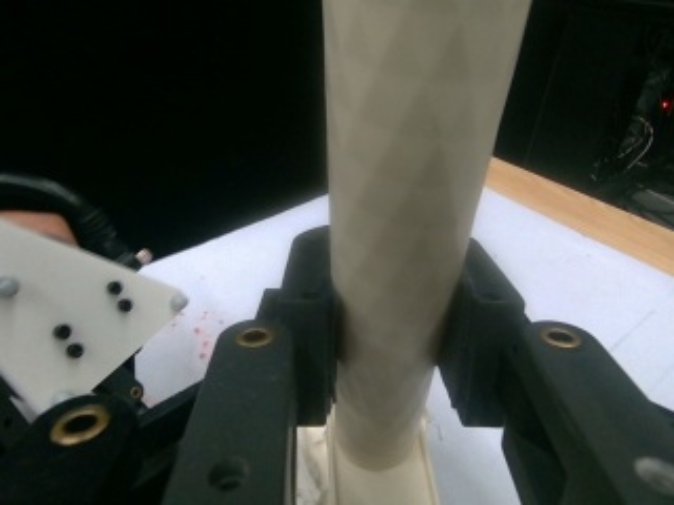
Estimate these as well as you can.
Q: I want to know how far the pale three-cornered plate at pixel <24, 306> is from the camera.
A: The depth is 12.0 cm.
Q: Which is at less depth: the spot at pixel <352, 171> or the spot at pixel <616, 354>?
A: the spot at pixel <352, 171>
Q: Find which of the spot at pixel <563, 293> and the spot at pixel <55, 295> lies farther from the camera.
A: Probably the spot at pixel <563, 293>.
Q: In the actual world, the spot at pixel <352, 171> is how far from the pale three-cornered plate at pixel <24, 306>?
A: Around 10.4 cm.
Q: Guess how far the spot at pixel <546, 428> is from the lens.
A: The camera is 6.0 cm from the spot at pixel <546, 428>.
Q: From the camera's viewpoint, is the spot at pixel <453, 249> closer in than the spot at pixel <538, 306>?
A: Yes.
